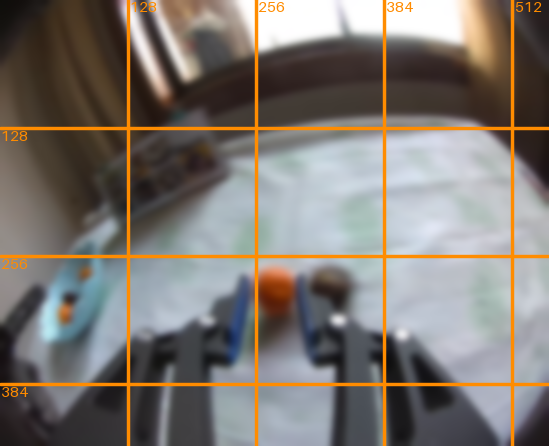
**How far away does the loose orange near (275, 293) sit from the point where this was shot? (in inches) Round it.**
6 in

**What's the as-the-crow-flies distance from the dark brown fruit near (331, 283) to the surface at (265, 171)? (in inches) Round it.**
10 in

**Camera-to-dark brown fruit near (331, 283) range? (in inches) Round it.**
6 in

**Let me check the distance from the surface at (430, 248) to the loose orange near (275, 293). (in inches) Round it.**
6 in

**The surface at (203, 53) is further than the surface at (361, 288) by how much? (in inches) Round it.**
39 in

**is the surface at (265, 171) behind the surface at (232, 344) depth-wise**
yes

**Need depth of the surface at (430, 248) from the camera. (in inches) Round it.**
6 in

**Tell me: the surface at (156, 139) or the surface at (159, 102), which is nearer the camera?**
the surface at (156, 139)

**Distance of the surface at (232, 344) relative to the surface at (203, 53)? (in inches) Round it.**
72 in

